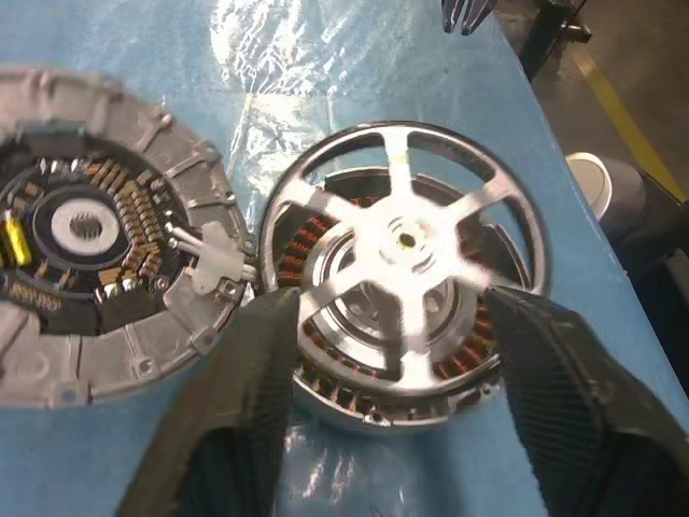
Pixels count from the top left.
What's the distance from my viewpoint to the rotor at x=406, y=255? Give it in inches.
About 5.4in.
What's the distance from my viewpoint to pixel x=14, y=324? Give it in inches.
About 3.9in.
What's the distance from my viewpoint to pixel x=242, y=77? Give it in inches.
About 9.8in.
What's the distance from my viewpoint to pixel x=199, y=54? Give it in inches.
About 10.0in.
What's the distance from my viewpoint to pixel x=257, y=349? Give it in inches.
About 3.0in.
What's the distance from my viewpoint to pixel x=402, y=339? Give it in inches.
About 5.2in.
